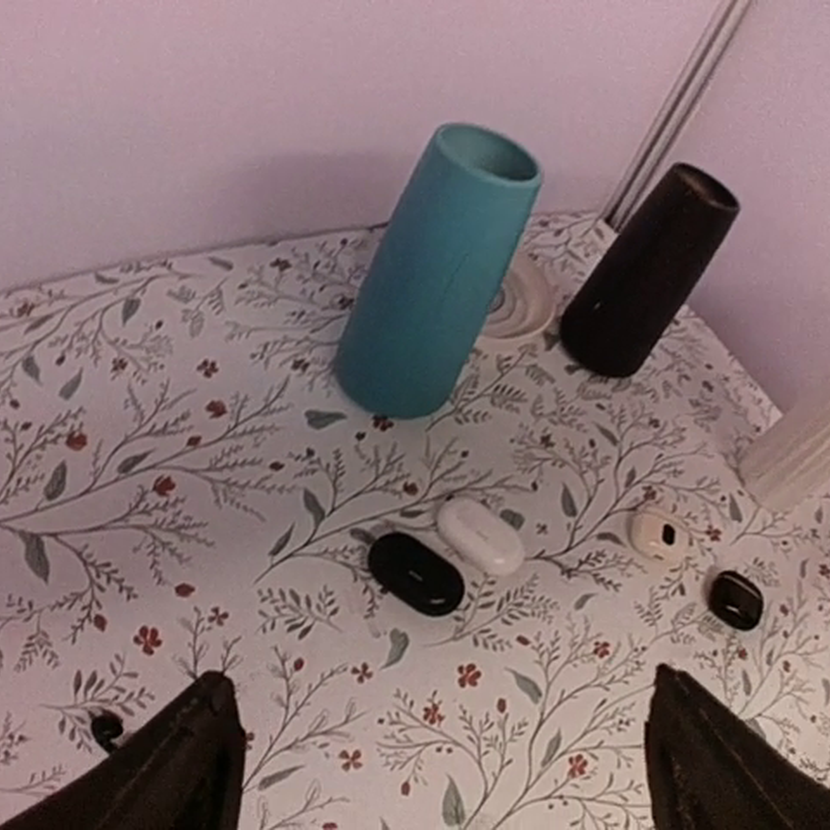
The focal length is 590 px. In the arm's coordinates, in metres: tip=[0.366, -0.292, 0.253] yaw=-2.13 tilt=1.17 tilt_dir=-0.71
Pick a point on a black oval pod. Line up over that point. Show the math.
Black oval pod: at (403, 566)
Where the gripper would land: (293, 779)
Offset right in the picture ≈ 0.053 m
Offset up in the picture ≈ 0.136 m
Picture right, in the arm's axes = (cos(yaw), sin(yaw)) = (cos(-2.13), sin(-2.13)) = (-0.531, -0.848)
Picture up, in the arm's axes = (-sin(yaw), cos(yaw)) = (0.848, -0.531)
Move = offset right × picture right + offset up × picture up = 0.053 × (-0.531, -0.848) + 0.136 × (0.848, -0.531) = (0.087, -0.117) m
Target = tip + move = (0.366, -0.292) + (0.087, -0.117) = (0.453, -0.409) m
Distance to move = √(0.087² + (-0.117)²) = 0.146 m
Lined up already (within 0.02 m)? 0.146 ≥ 0.02, so no
